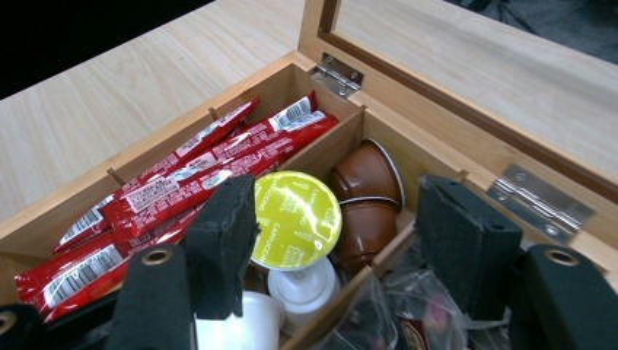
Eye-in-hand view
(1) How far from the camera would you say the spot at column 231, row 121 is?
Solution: about 19.5cm
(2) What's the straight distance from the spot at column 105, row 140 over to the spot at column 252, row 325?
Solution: about 25.4cm
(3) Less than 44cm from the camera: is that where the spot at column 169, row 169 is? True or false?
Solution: true
